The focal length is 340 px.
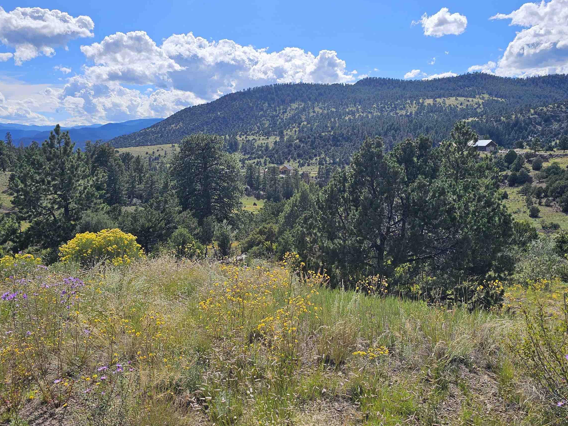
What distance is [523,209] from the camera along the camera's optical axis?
171 feet

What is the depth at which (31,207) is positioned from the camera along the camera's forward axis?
36943 mm

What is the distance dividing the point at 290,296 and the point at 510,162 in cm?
8709

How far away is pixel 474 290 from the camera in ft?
32.2

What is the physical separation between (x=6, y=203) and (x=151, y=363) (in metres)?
67.6

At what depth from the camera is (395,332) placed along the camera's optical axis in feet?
13.7

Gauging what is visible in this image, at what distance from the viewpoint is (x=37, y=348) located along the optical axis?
12.5 ft

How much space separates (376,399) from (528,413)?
138 cm

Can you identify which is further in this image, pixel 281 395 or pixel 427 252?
pixel 427 252

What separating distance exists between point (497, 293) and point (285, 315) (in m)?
6.56

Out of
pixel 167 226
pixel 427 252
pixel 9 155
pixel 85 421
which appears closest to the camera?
pixel 85 421

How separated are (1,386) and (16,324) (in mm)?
960

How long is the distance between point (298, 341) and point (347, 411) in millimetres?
1096

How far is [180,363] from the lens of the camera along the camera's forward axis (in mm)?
3728

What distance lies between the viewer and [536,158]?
72519mm

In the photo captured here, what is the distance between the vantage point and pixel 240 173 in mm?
46603

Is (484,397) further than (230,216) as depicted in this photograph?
No

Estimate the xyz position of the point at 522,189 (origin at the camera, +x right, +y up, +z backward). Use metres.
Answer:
(43.72, 4.23, -58.74)

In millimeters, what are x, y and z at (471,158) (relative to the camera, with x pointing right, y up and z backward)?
(11833, 3382, -20551)

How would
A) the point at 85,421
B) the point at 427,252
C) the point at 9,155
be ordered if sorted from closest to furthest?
the point at 85,421
the point at 427,252
the point at 9,155

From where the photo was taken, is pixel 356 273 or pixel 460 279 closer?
pixel 460 279

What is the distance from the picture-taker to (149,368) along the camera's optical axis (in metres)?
3.52

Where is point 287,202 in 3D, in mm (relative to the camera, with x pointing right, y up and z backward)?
(711, 1412, -48442)
